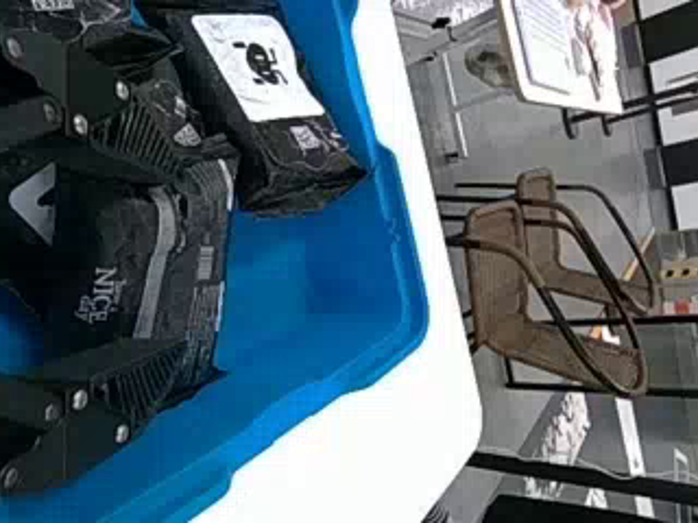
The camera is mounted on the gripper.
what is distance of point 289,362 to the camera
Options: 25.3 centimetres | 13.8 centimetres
25.3 centimetres
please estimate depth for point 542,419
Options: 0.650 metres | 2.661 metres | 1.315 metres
2.661 metres
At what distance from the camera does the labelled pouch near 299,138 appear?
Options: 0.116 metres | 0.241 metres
0.241 metres
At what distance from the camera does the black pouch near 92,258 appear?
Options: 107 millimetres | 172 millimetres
172 millimetres
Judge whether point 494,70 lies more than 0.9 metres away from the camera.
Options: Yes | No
Yes
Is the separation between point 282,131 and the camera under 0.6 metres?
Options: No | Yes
Yes
